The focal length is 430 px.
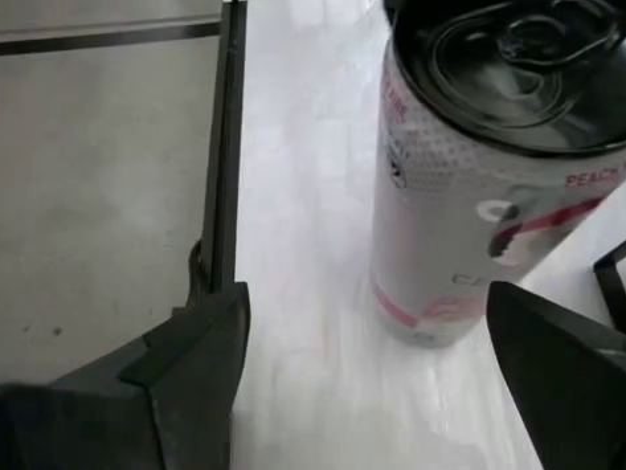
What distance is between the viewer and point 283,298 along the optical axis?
0.745 feet

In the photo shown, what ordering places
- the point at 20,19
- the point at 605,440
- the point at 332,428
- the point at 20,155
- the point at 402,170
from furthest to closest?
the point at 20,19, the point at 20,155, the point at 332,428, the point at 402,170, the point at 605,440

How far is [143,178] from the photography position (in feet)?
3.976

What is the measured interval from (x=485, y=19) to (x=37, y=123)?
1.564 m

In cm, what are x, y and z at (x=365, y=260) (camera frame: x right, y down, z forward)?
(2.9, 1.4, 23.1)

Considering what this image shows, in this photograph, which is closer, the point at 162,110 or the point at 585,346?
the point at 585,346

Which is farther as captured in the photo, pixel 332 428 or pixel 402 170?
pixel 332 428

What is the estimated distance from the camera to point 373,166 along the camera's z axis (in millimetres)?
257

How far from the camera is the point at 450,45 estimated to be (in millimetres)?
84

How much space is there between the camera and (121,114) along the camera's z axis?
132.6 centimetres

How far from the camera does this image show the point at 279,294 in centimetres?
22.8

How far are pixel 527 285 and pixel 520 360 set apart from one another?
0.142 m

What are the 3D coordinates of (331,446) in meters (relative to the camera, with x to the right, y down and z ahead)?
(0.009, 0.096, 0.194)

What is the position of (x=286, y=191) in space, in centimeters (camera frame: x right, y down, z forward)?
(-1.5, -2.6, 25.6)

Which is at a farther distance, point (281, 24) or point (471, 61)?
point (281, 24)

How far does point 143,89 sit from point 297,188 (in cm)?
129.6

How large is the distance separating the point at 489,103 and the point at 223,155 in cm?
21.8

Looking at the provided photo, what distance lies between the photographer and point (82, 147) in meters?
1.283

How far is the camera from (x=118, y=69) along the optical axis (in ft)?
4.641

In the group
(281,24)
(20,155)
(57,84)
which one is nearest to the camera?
(281,24)

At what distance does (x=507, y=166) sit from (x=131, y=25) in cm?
173.1

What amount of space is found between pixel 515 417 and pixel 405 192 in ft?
0.477

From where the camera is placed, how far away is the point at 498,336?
3.98 inches
